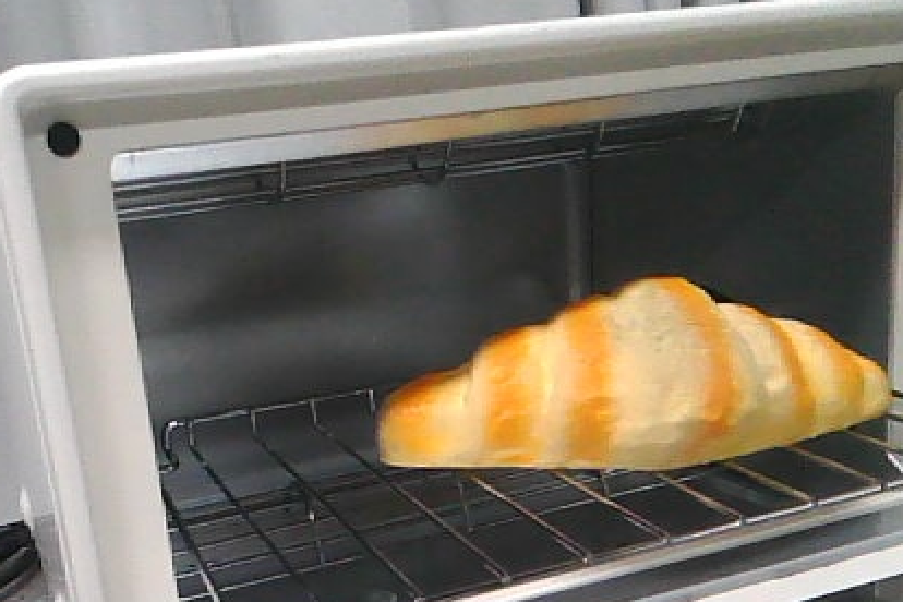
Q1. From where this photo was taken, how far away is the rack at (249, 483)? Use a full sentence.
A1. The distance from the camera to the rack at (249, 483) is 526 millimeters.

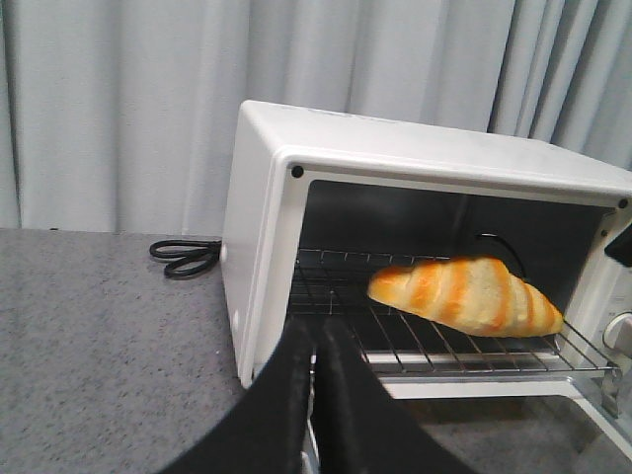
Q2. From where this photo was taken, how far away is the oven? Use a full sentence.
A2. The distance from the camera to the oven is 554 millimeters.

